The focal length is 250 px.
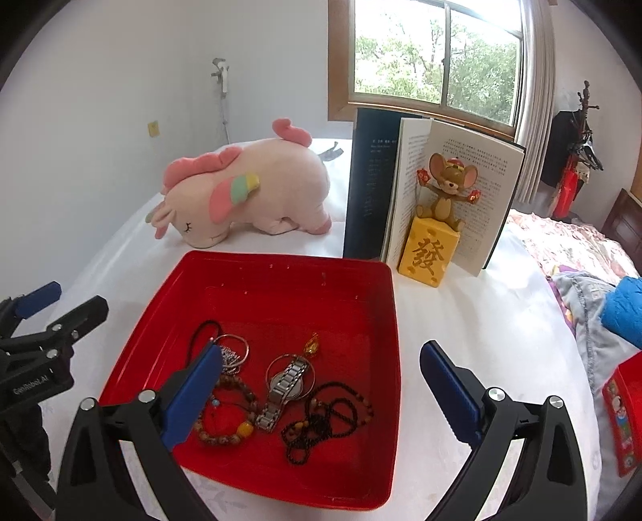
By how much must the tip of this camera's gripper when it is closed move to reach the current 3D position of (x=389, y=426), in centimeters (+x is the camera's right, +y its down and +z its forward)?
(5.0, 7.7, 2.4)

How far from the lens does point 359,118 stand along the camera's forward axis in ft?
0.715

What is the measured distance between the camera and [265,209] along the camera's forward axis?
359 millimetres

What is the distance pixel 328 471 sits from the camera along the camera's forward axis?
0.162 m

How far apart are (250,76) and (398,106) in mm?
1025

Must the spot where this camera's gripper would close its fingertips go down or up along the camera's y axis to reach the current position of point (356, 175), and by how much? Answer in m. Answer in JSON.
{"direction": "up", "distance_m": 0.146}

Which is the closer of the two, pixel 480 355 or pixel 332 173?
pixel 480 355

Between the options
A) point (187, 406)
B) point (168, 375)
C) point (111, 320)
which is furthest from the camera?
point (111, 320)

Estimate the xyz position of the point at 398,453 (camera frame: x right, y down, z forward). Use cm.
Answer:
(7.0, 16.0, 16.9)

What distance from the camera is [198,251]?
28.3 cm

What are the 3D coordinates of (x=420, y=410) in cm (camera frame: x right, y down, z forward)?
(9.7, 13.3, 19.7)

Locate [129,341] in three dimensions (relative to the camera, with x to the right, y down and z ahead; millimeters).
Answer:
(-189, 67, 183)

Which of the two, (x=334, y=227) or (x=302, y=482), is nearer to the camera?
(x=302, y=482)

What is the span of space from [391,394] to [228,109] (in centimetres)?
180.6

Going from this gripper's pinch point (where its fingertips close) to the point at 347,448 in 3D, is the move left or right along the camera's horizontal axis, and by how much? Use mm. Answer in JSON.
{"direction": "right", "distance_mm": 23}

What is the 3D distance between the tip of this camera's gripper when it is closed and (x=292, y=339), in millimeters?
146

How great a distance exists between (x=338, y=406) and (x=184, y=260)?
244 mm

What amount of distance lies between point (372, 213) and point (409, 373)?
19.6 centimetres

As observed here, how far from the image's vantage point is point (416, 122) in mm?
212

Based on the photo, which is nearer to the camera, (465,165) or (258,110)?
(465,165)

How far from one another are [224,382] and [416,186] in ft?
1.039

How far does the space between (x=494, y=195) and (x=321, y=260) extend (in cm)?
24.2

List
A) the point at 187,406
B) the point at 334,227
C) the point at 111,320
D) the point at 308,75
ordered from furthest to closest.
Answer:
the point at 308,75
the point at 334,227
the point at 111,320
the point at 187,406

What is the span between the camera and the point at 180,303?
0.275 meters

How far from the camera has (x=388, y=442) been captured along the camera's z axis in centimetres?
14.3

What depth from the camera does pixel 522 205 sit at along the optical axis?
1.440m

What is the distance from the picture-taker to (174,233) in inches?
17.32
